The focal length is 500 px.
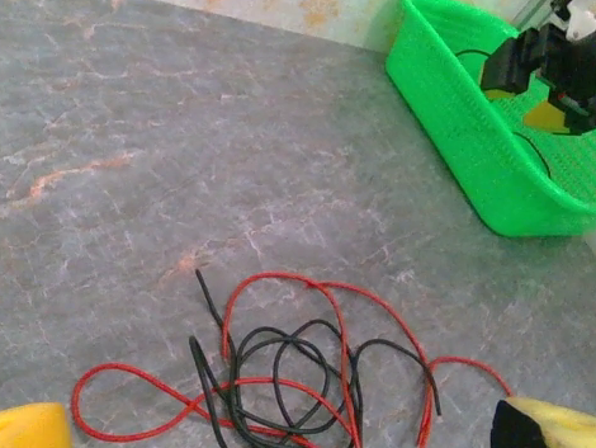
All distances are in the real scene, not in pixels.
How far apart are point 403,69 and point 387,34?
9.6cm

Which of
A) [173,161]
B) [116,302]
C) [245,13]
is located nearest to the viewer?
[116,302]

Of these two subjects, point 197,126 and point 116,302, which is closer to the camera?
point 116,302

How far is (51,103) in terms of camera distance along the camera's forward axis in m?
0.39

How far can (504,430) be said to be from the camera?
8.9 centimetres

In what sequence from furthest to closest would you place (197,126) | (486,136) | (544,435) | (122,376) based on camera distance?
(486,136) → (197,126) → (122,376) → (544,435)

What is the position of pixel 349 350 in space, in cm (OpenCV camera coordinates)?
(3.8, 9.5, 37.1)

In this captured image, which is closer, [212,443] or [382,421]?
[212,443]

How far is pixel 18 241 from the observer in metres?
0.30

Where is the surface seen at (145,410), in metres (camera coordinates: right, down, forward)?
(-0.088, 0.107, 0.278)

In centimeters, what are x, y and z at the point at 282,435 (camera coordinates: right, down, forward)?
(-1.0, 13.2, 30.6)

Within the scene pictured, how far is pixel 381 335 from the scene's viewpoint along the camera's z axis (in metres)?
0.40

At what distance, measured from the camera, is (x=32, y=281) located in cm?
29.2

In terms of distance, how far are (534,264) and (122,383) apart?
1.558ft

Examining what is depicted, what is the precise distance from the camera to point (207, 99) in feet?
1.58

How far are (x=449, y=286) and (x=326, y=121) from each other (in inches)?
8.65

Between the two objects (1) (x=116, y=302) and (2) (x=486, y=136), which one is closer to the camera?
(1) (x=116, y=302)

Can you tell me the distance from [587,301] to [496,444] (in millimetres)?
571

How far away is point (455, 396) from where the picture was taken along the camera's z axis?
395 millimetres

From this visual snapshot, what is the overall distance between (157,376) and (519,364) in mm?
329

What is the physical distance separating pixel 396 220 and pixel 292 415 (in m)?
0.24

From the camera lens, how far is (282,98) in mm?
544

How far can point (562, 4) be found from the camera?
0.54m
